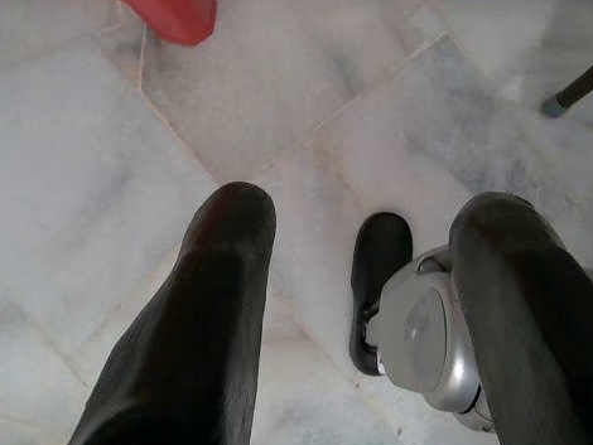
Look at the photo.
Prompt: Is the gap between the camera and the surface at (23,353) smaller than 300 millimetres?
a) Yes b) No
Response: b

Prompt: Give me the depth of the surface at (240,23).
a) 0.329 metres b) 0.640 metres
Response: b

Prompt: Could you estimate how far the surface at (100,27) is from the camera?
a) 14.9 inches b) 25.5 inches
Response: b

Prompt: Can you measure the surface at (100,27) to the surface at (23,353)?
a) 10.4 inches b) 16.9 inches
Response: b

